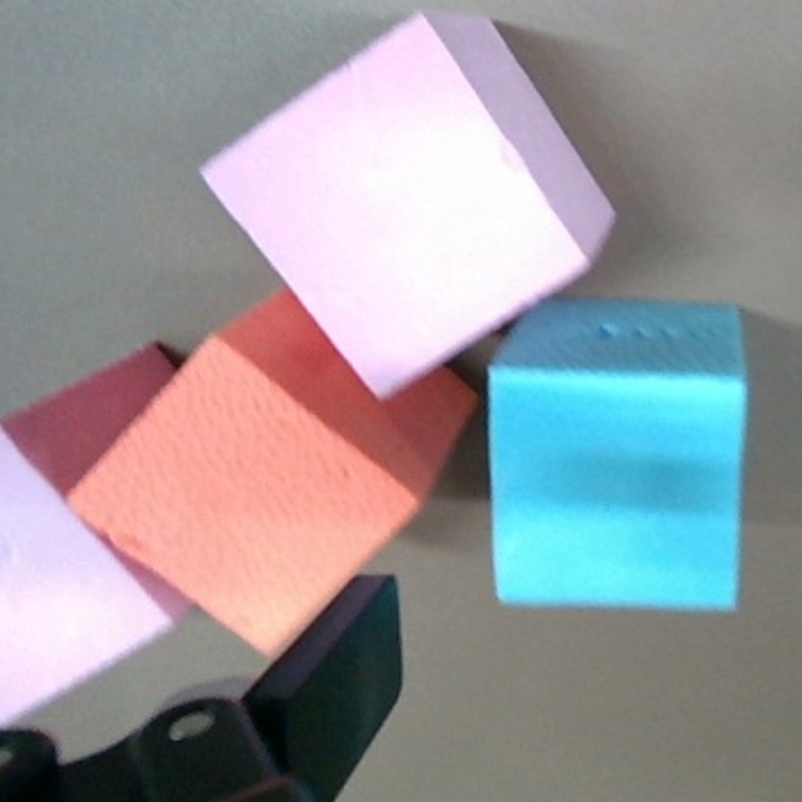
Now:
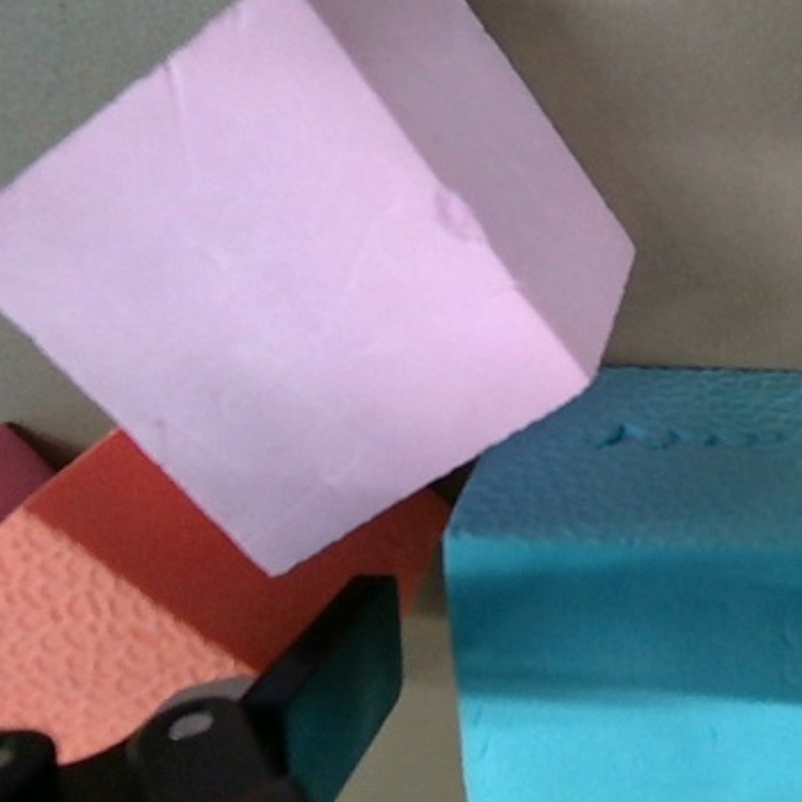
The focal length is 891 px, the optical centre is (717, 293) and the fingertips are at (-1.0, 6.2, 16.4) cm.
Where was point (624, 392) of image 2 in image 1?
[605, 311]
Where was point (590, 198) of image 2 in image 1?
[585, 172]
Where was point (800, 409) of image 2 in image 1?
[726, 321]
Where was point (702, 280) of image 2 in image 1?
[660, 234]
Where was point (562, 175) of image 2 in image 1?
[567, 154]
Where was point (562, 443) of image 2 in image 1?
[564, 334]
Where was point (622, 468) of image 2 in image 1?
[603, 345]
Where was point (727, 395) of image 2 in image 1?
[677, 313]
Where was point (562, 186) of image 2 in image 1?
[568, 160]
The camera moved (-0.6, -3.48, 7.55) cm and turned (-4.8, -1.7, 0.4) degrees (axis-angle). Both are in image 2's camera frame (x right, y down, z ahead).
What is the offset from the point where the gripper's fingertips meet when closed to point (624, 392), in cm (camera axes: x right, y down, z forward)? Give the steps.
Same point in image 1: (605, 311)
Lens distortion: small
Without the rotation = (605, 311) rotated by (4.8, 1.7, -0.4) degrees = (631, 237)
Parallax in y = 237 - 392 = -155 px
Pixels from centre = 237 - 293 = -56 px
Depth = (focal length * move down - pixels from centre * move ahead) / parallax = (891 * (-3.48) - (-56) * 7.55) / (-155) = (-3100.68 - (-422.8)) / (-155) = -2677.88 / (-155) = 17.3 cm
Right of the camera = (x - centre x) * depth / focal length = (624 - 717) * 17.3 / 891 = -1.8 cm
Down from the camera = (y - centre y) * depth / focal length = (392 - 293) * 17.3 / 891 = 1.9 cm
Offset = (right, down, depth) - fingertips = (-1.8, 1.9, 17.3) - (-1.0, 6.2, 16.4) = (-0.8, -4.3, 0.9) cm
Between the fingers? no
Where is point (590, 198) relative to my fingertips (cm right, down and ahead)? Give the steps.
Same point in image 1: (585, 172)
Lens distortion: small
Without the rotation = (585, 172) rotated by (4.8, 1.7, -0.4) degrees = (609, 96)
Parallax in y = 96 - 198 = -102 px
Pixels from centre = 96 - 293 = -197 px
Depth = (focal length * move down - pixels from centre * move ahead) / parallax = (891 * (-3.48) - (-197) * 7.55) / (-102) = (-3100.68 - (-1487.35)) / (-102) = -1613.33 / (-102) = 15.8 cm
Right of the camera = (x - centre x) * depth / focal length = (590 - 717) * 15.8 / 891 = -2.3 cm
Down from the camera = (y - centre y) * depth / focal length = (198 - 293) * 15.8 / 891 = -1.7 cm
Offset = (right, down, depth) - fingertips = (-2.3, -1.7, 15.8) - (-1.0, 6.2, 16.4) = (-1.3, -7.9, -0.6) cm
Between the fingers? no
